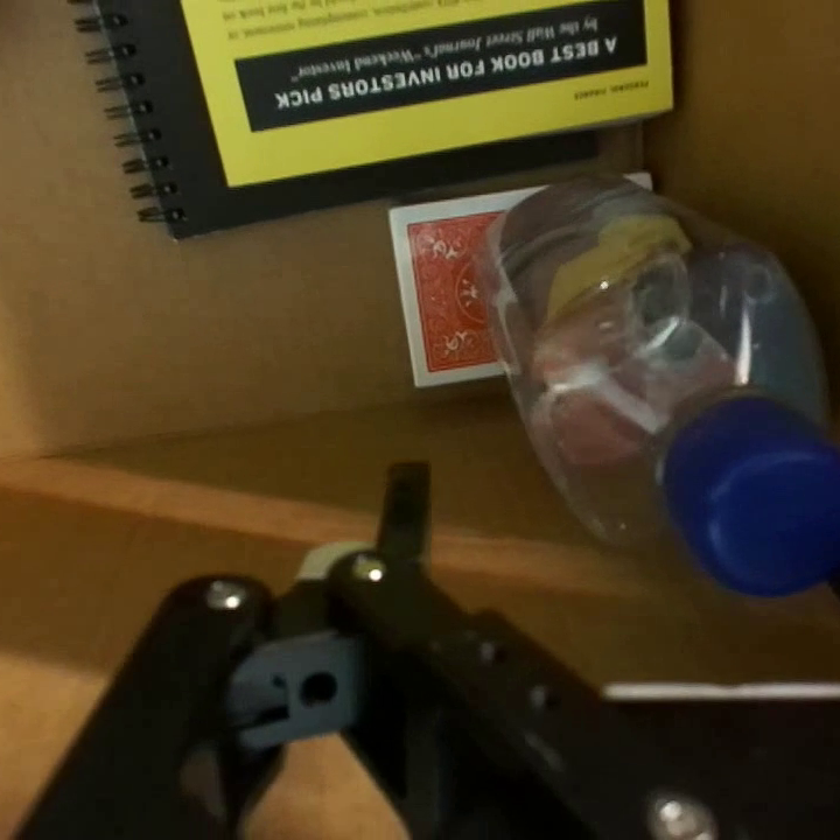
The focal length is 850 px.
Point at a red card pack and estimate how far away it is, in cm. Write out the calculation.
Location: (452, 291)
Endpoints: (464, 197), (491, 377)
Size in the image = √((491 - 464)² + (377 - 197)²) = 182 px
Real size ≈ 6.5 cm
Distance = focal length × real size / size in the image = 850 × 6.5 / 182 = 30.4 cm
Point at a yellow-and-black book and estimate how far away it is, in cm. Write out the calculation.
Location: (446, 70)
Endpoints: (114, 119), (643, 119)
Size in the image = 643 - 114 = 529 px
Real size ≈ 16.9 cm
Distance = focal length × real size / size in the image = 850 × 16.9 / 529 = 27.2 cm
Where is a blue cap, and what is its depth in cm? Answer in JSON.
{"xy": [765, 496], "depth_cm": 13.7}
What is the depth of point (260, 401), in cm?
32.1
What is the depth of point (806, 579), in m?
0.14
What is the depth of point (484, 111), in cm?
25.8
